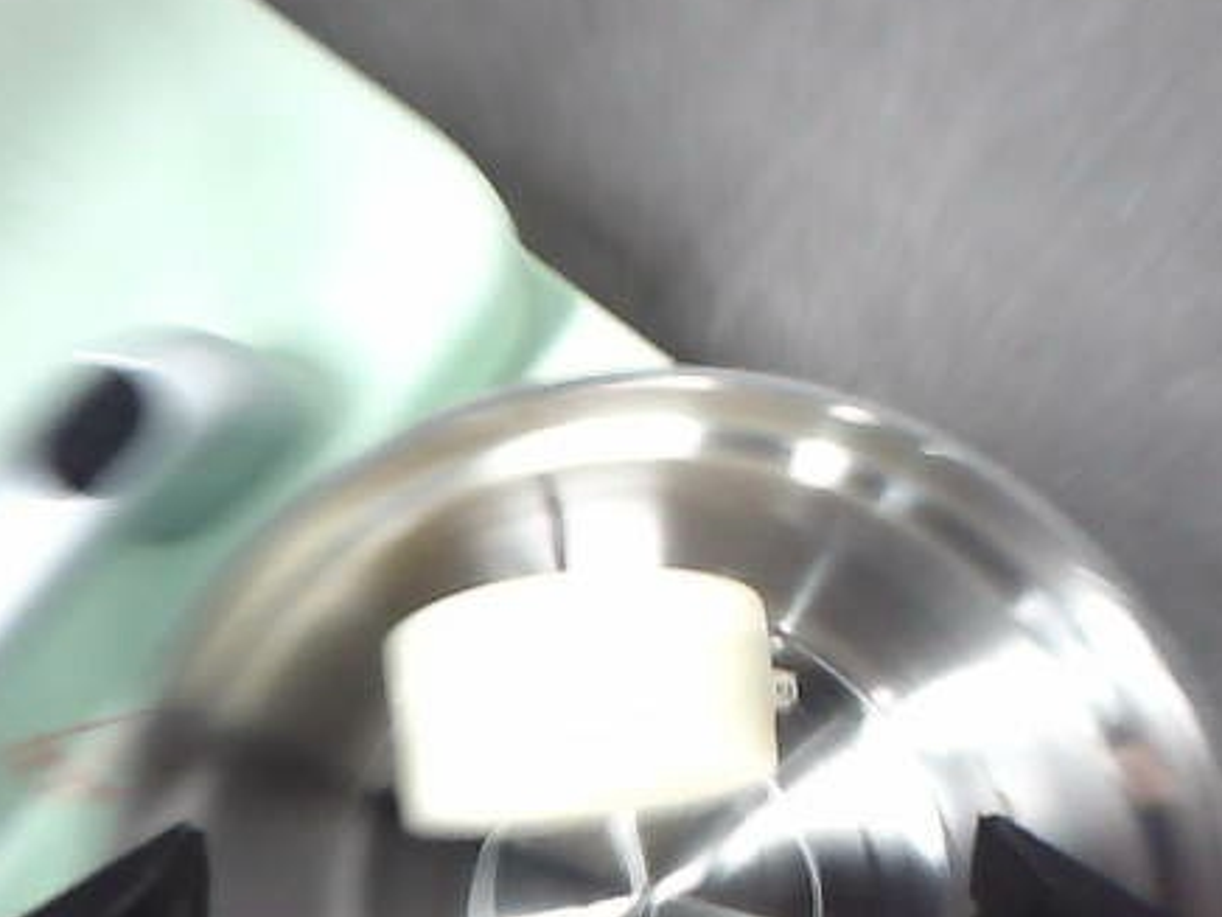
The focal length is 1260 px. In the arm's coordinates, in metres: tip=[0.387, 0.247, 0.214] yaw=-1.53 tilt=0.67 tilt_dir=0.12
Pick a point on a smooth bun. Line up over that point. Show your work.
Smooth bun: pixel (573, 694)
Where the gripper would land: (622, 901)
Offset right in the picture ~ -0.006 m
Offset up in the picture ~ 0.027 m
Picture right, in the arm's axes = (cos(yaw), sin(yaw)) = (cos(-1.53), sin(-1.53)) = (0.041, -0.999)
Picture up, in the arm's axes = (-sin(yaw), cos(yaw)) = (0.999, 0.041)
Move = offset right * picture right + offset up * picture up = -0.006 * (0.041, -0.999) + 0.027 * (0.999, 0.041) = (0.027, 0.007) m
Goal = tip + move = (0.387, 0.247) + (0.027, 0.007) = (0.414, 0.254) m
Length of the move = sqrt(0.027**2 + 0.007**2) = 0.028 m
Lined up before moving (within 0.02 m)? 0.028 >= 0.02, so no
